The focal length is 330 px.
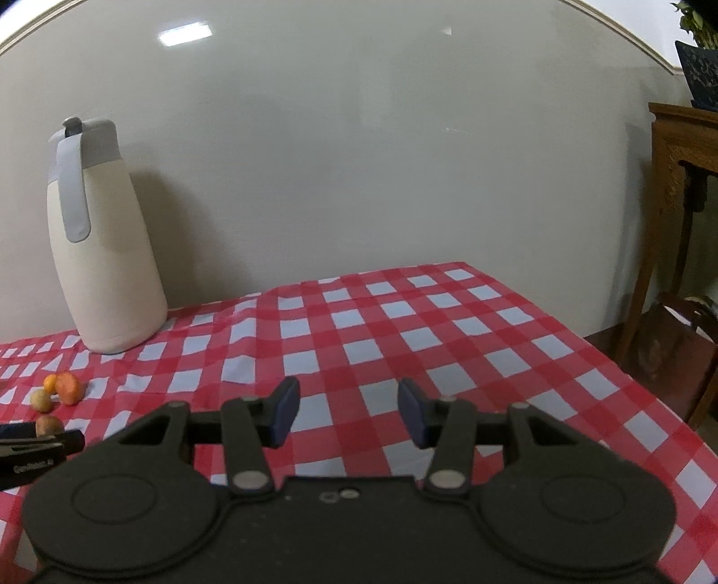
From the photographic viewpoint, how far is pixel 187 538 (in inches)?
1.51

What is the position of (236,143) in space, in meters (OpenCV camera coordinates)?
(-0.150, -0.214, 0.388)

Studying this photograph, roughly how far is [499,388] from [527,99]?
0.502 metres

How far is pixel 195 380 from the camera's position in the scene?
0.273m

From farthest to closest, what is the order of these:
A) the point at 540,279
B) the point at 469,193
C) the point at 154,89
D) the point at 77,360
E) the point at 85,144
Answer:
the point at 540,279
the point at 469,193
the point at 154,89
the point at 77,360
the point at 85,144

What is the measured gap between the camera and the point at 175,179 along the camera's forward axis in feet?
1.271

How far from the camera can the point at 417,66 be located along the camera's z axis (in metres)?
0.389

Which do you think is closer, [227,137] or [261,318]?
[261,318]

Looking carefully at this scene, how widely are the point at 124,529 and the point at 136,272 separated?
353 millimetres

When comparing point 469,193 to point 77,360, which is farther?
point 469,193

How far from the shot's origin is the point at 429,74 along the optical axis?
397mm

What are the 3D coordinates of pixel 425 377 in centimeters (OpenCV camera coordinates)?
(6.0, 5.7, 25.7)

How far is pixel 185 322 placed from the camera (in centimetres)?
37.5

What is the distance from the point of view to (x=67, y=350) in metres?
0.322

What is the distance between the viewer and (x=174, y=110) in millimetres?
348

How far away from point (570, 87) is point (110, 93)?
2.579 ft

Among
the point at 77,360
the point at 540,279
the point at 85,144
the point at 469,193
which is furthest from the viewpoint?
the point at 540,279

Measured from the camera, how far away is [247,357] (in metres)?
0.295

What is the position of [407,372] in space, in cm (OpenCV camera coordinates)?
(4.7, 5.4, 26.5)

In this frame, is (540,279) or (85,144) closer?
(85,144)

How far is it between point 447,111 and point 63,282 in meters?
0.564

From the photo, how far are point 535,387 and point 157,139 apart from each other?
514mm

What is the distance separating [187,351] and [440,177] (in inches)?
16.34
